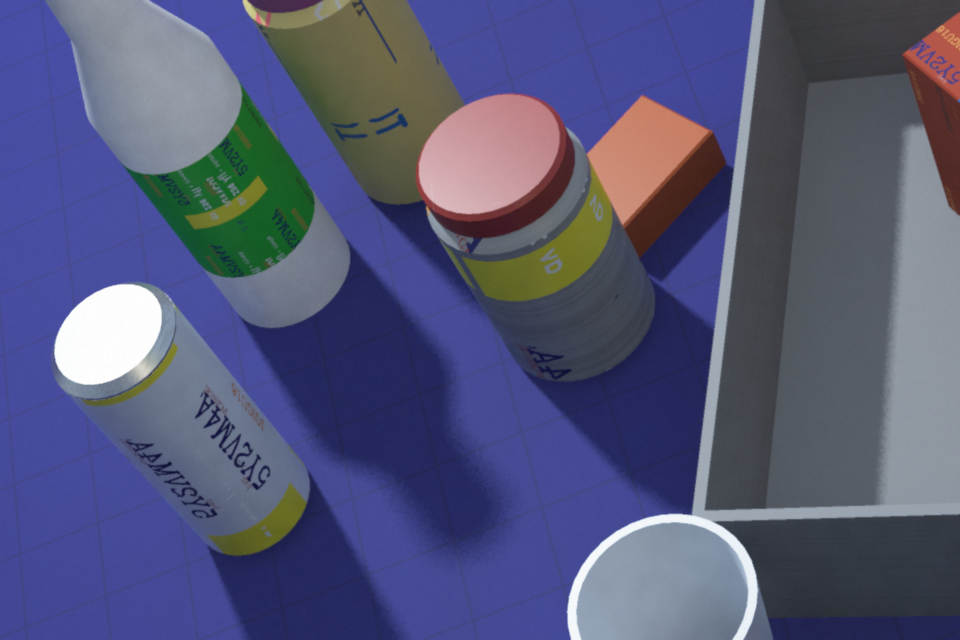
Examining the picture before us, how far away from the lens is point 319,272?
3.178ft

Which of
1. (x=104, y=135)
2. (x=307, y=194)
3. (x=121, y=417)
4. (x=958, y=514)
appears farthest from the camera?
(x=307, y=194)

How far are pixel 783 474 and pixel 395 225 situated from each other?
0.783 ft

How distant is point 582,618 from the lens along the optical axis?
2.462ft

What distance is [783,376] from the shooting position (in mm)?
870

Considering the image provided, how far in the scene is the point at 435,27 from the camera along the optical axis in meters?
1.057

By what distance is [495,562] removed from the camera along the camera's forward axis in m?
0.872

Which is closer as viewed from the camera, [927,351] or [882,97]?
[927,351]

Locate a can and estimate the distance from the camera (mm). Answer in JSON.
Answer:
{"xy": [180, 418], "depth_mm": 837}

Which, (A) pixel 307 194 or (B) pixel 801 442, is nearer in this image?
(B) pixel 801 442

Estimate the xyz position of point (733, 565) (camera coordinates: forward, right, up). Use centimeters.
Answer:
(75.3, 8.7, -8.5)

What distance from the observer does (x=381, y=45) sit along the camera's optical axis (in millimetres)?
918

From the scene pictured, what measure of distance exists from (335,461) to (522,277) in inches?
5.46

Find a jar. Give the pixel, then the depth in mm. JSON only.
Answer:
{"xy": [535, 237], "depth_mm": 828}

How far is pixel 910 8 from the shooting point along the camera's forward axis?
0.900m

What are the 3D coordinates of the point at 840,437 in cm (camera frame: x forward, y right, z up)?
(84.5, 13.9, -4.5)

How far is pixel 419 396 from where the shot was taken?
36.72 inches

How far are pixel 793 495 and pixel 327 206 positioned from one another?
0.942 feet

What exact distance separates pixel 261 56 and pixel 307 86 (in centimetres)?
16.3
